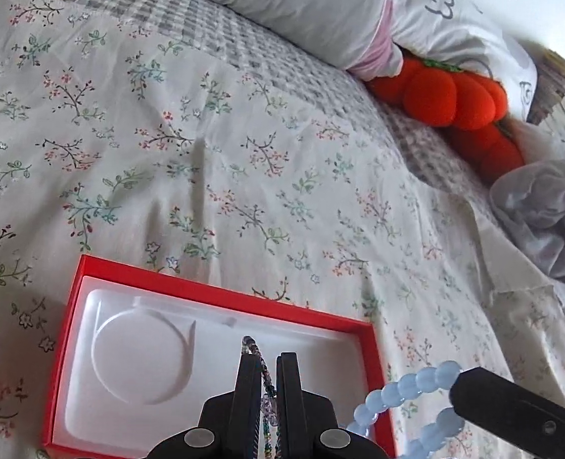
Less than 81 centimeters from the camera: is that where the point at (393, 170) is?
[A] Yes
[B] No
[A]
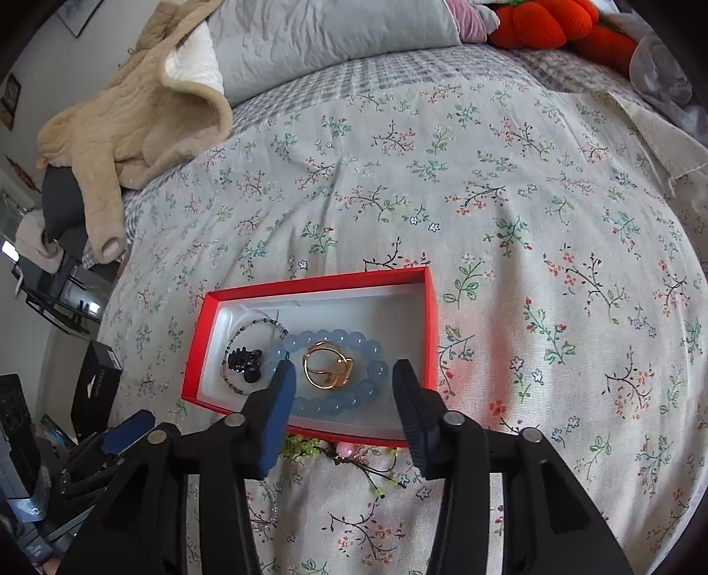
Less than 50 centimeters from the camera: is that where the point at (487, 106) is?
[A] Yes
[B] No
[A]
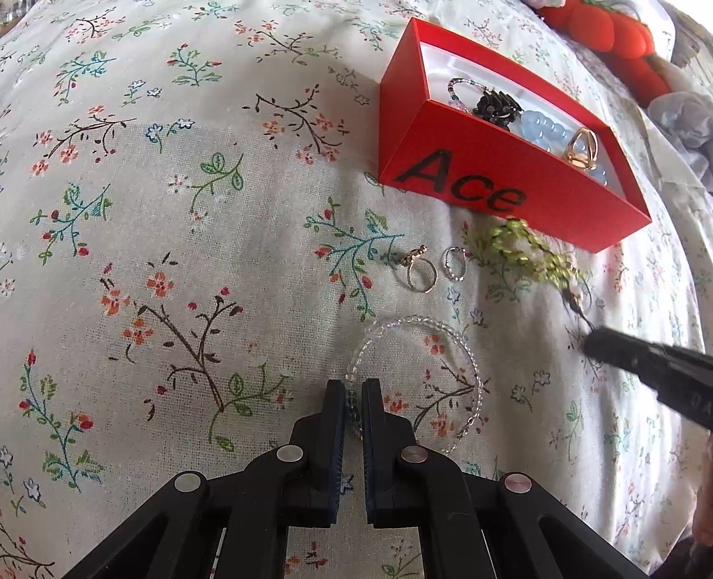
Less than 28 centimeters from the camera: is that where the point at (319, 326) is?
[A] Yes
[B] No
[A]
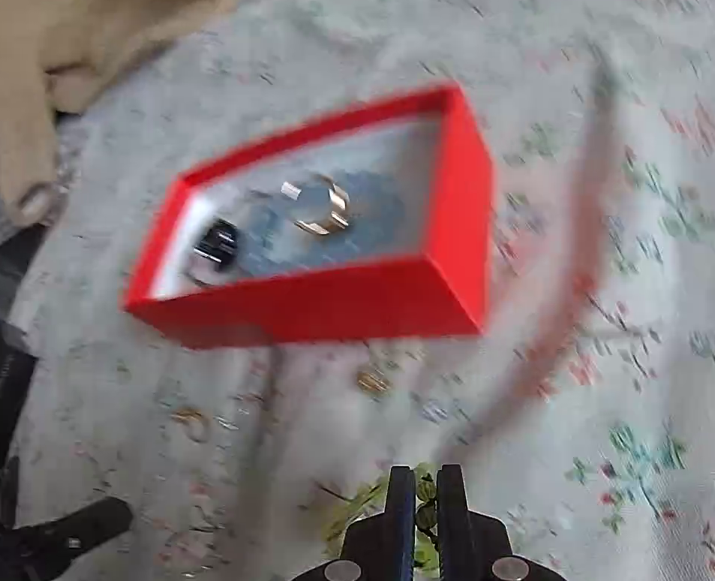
Less than 9 centimeters from the camera: is that where the point at (518, 452) is?
[A] No
[B] Yes
[A]
